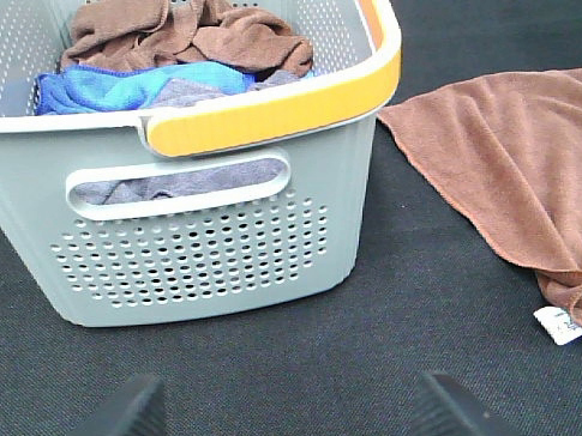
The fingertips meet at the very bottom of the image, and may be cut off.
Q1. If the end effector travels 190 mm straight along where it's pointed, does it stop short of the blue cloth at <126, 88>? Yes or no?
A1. Yes

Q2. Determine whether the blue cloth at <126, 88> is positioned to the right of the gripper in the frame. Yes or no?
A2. No

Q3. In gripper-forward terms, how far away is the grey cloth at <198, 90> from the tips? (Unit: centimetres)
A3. About 39.0 cm

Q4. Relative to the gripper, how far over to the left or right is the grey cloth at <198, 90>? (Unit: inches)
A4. Left by 2.5 in

